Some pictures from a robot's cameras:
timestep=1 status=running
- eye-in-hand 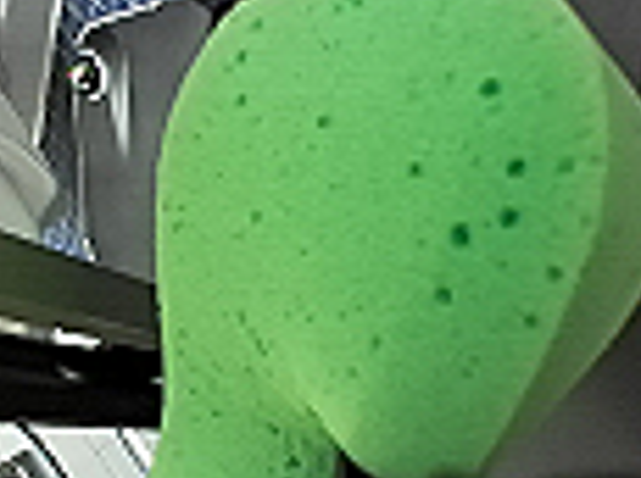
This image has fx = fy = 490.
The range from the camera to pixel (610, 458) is 29.9 centimeters.
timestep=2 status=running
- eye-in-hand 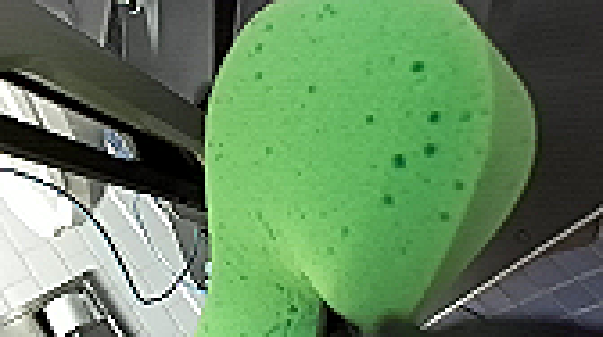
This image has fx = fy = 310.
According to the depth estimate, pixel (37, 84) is 17.7 centimeters from the camera.
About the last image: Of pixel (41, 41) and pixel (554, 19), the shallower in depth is pixel (41, 41).
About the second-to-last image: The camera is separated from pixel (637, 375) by 29.0 centimeters.
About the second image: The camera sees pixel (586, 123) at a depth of 24.0 centimeters.
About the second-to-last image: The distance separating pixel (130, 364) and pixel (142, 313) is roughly 3.9 centimeters.
